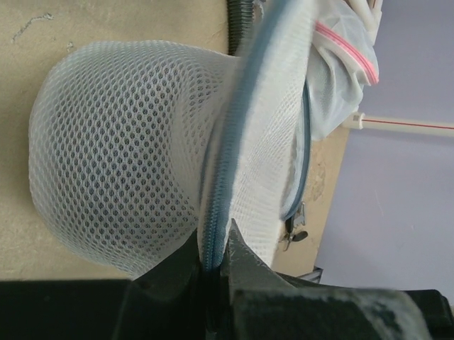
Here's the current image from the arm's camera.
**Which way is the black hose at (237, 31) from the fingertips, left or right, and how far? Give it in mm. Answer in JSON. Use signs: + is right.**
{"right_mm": 11}

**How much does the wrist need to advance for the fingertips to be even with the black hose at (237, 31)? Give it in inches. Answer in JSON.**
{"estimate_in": 9.3}

